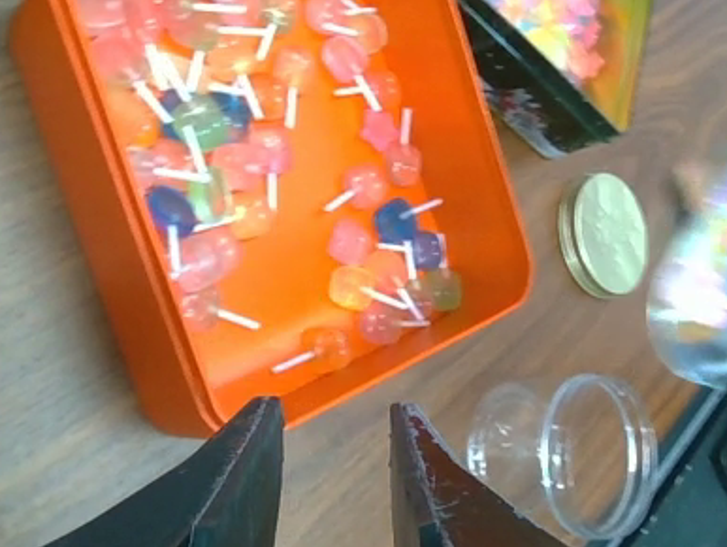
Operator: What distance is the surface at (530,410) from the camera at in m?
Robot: 0.424 meters
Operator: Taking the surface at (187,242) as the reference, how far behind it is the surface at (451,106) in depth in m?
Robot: 0.067 meters
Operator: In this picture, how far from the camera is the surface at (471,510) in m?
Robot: 0.088 meters
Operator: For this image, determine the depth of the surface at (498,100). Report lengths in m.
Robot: 0.431 meters
